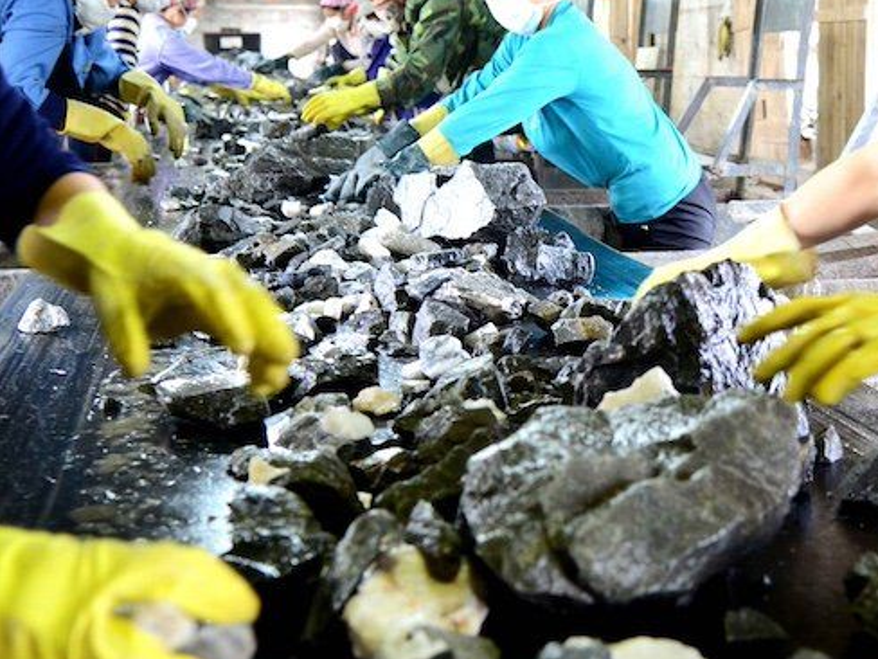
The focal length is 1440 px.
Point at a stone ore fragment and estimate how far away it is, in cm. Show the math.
Position in the image: (630, 496)
Edges: (470, 530), (797, 461)
Apparent span = sqrt((797 - 470)^2 + (530 - 461)^2) = 334 px
Actual span ≈ 20.3 cm
Depth = focal length * actual span / apparent span = 1440 * 20.3 / 334 = 87.5 cm
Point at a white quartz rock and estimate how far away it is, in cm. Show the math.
Position in the image: (409, 604)
Edges: (340, 614), (474, 593)
Apparent span = sqrt((474 - 340)^2 + (614 - 593)^2) = 136 px
Actual span ≈ 7.8 cm
Depth = focal length * actual span / apparent span = 1440 * 7.8 / 136 = 82.6 cm
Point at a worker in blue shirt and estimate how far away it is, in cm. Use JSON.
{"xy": [556, 96], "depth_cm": 261.6}
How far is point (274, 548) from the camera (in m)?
0.901
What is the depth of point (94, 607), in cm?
64.0
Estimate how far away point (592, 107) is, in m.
2.650
